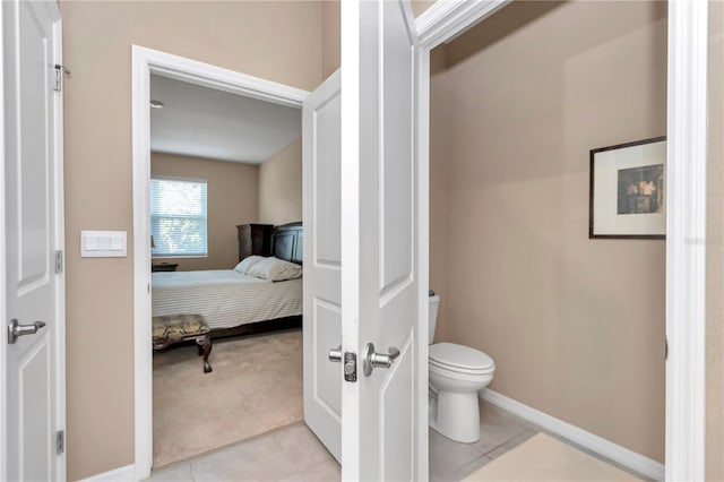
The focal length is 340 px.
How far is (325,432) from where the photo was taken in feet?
5.88

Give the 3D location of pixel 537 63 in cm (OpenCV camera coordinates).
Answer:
(106, -106, 202)

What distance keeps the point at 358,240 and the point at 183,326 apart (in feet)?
9.25

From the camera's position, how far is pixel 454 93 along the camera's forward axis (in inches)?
98.7

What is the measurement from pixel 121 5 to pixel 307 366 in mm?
2039

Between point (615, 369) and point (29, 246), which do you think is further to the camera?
point (615, 369)

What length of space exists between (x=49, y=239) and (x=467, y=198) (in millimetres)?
2278

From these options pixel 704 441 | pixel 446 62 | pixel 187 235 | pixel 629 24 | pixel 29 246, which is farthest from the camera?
pixel 187 235

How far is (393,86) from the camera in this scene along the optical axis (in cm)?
94

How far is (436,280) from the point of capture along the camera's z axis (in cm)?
252

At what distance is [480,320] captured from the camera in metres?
2.35

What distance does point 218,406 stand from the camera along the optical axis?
2.28m

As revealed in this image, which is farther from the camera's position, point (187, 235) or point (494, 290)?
point (187, 235)

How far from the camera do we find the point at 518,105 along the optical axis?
2125mm

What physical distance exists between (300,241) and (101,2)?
3192 millimetres

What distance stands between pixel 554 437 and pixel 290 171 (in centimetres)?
454

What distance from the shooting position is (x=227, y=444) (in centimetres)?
186

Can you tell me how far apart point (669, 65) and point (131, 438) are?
2.36 meters

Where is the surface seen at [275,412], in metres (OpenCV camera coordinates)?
(-0.56, 1.12, 2.19)

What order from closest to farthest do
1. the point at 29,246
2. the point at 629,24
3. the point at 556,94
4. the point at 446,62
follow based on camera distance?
the point at 29,246 → the point at 629,24 → the point at 556,94 → the point at 446,62

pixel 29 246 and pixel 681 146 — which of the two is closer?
pixel 681 146

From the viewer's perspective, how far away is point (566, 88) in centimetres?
190

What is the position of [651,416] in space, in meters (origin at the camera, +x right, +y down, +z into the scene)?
(1.37, 0.84, 1.60)
